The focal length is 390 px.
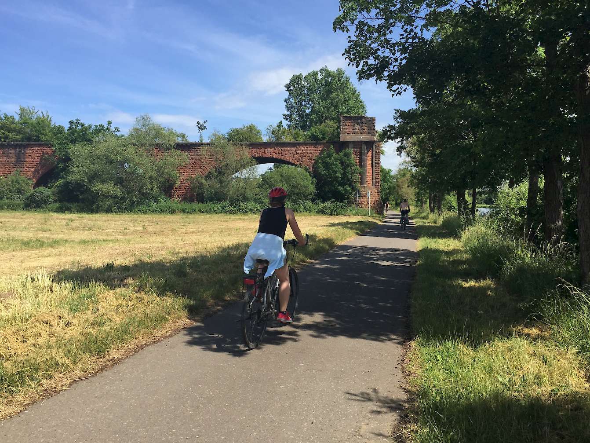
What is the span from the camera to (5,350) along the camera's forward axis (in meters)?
3.71

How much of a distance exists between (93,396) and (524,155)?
6812mm

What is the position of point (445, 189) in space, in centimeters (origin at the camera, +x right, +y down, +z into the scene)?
(664, -140, 1711)

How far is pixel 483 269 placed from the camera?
26.9 ft

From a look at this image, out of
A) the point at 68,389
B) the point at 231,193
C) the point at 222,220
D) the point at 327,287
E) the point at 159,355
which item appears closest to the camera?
the point at 68,389

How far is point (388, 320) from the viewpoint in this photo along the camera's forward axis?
214 inches

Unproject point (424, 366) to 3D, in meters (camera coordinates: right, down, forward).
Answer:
(1.23, 1.37, 3.65)

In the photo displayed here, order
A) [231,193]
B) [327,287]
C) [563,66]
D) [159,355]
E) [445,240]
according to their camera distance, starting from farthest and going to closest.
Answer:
[231,193] > [445,240] > [327,287] > [563,66] > [159,355]

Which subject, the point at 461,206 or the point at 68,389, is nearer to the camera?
the point at 68,389

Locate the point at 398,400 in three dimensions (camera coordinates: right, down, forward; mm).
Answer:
(851, 1471, 3178)

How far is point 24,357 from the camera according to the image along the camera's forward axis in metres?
3.59

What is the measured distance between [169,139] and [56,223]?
18855 mm

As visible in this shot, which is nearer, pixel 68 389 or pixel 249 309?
pixel 68 389

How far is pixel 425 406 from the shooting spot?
292 cm

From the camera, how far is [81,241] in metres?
13.7

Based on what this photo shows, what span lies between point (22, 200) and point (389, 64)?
41.8m

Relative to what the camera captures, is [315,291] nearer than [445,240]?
Yes

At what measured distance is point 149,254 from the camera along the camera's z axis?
10.6 metres

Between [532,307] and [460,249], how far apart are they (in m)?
6.50

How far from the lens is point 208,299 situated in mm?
6148

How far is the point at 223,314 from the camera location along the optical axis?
217 inches

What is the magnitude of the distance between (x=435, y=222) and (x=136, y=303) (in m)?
24.6

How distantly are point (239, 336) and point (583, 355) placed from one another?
354 centimetres
